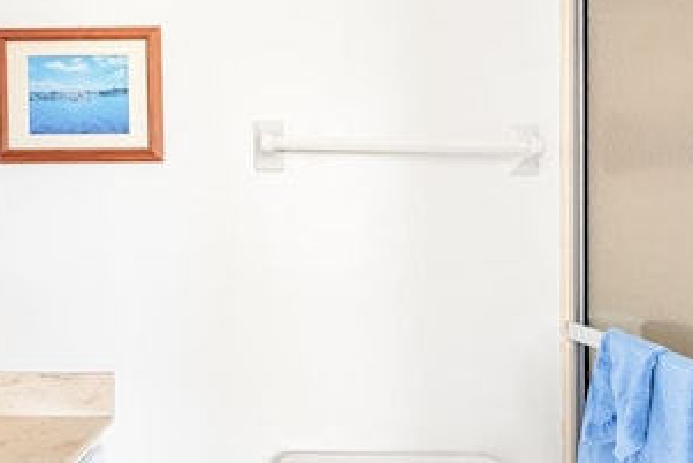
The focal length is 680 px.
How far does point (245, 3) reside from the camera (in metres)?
1.74

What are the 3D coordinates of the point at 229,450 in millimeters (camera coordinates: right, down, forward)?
(-309, 568, 1707)

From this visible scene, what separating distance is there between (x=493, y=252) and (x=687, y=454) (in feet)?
2.30

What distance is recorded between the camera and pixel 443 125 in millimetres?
1792

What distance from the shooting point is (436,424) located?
1765 mm

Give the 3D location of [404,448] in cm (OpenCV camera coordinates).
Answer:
(14, 56, 175)

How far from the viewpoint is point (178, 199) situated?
171cm

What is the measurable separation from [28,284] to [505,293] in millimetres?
1238

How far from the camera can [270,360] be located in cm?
173

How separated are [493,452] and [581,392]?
0.27 metres

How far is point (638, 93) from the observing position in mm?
1579

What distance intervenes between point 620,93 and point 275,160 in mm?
820

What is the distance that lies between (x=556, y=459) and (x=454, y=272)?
0.55m

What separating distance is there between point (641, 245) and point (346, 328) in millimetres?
699

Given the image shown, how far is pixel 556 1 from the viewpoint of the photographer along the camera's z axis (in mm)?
1842

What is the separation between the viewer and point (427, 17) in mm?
1790

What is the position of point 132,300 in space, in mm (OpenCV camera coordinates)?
(-562, 181, 1698)

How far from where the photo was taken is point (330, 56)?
5.76 ft
